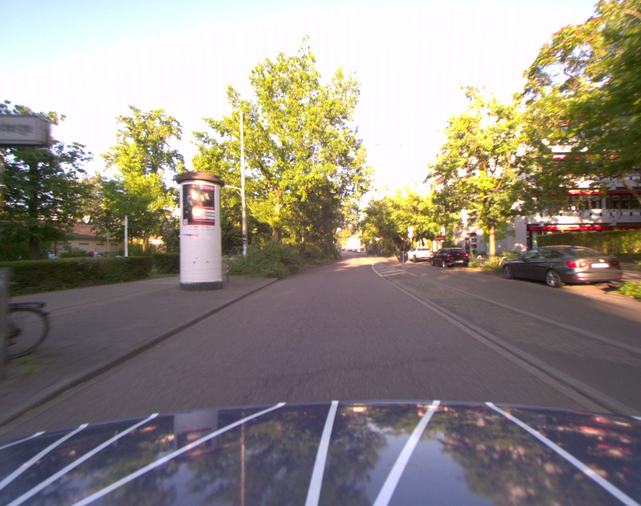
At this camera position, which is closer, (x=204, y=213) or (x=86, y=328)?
(x=86, y=328)

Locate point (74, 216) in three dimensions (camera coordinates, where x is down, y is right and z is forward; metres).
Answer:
(-2.45, -16.27, 20.91)

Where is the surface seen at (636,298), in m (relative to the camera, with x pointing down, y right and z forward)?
(1.24, 8.56, 7.64)

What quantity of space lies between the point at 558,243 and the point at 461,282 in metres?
16.5

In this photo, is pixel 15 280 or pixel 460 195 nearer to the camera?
pixel 15 280

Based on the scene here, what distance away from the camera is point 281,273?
16.5 metres

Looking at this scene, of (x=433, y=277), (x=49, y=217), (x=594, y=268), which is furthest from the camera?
(x=49, y=217)

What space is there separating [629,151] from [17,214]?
2964 centimetres

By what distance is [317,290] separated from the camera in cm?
1224

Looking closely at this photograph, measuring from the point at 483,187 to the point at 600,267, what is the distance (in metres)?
7.13

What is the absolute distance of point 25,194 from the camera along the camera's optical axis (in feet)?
56.0

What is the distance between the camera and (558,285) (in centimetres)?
1012

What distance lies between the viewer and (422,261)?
99.5ft

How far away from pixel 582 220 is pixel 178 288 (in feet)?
140

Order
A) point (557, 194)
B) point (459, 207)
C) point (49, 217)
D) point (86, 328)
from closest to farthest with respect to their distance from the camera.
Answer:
point (86, 328) < point (459, 207) < point (49, 217) < point (557, 194)

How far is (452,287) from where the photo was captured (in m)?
11.5

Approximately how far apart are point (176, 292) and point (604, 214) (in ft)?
152

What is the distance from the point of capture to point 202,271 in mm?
10802

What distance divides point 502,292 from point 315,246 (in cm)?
2251

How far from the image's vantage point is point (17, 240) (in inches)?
714

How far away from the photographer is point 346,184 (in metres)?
25.3

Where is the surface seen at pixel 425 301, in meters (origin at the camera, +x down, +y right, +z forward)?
(1.41, 3.08, 8.54)

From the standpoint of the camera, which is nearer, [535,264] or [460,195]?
[535,264]
